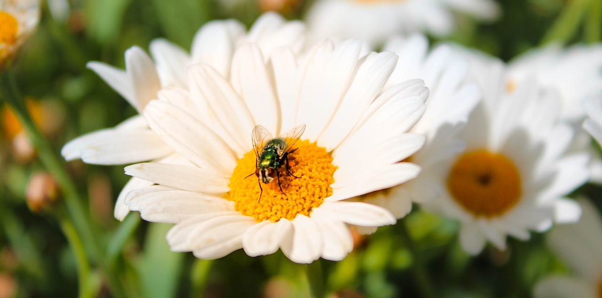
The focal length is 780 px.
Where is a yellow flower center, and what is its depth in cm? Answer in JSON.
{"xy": [291, 186], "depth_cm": 9.6}
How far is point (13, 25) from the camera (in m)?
0.108
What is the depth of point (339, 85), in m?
0.097
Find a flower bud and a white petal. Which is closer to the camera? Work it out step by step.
Flower bud: pixel (41, 192), depth ≈ 11.5 cm
White petal: pixel (173, 203), depth ≈ 8.8 cm
Depths: 8.8 < 11.5
Closer: white petal
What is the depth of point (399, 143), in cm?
8.7
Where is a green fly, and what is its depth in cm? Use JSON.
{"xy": [273, 152], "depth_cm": 9.7}
